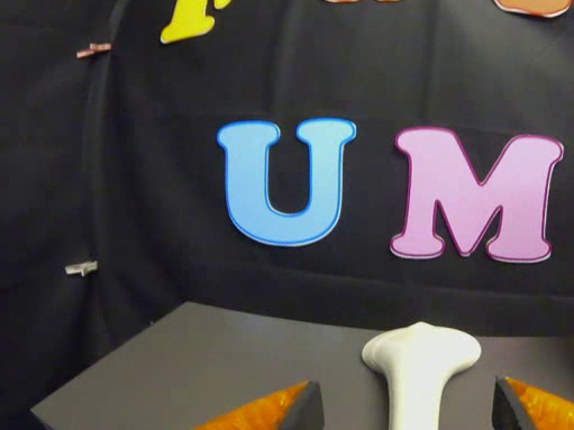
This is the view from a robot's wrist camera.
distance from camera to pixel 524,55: 593 mm.
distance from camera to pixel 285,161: 826 mm.
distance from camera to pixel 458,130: 683 mm.
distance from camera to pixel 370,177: 770 mm.
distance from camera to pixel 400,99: 712 mm.
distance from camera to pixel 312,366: 336 mm.
